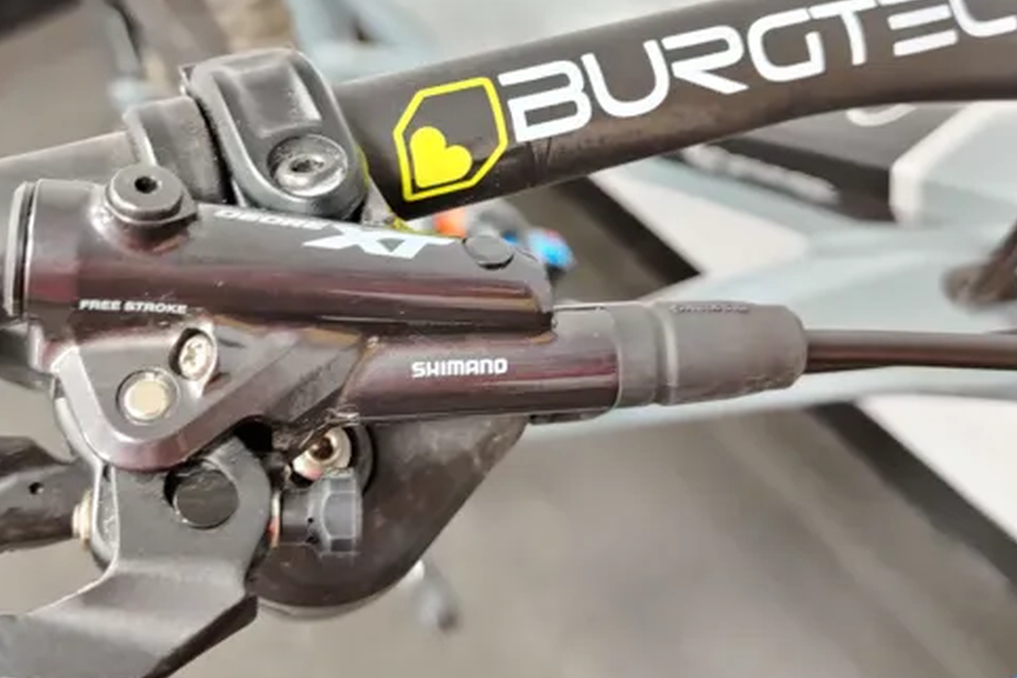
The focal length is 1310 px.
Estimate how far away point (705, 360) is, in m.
0.175
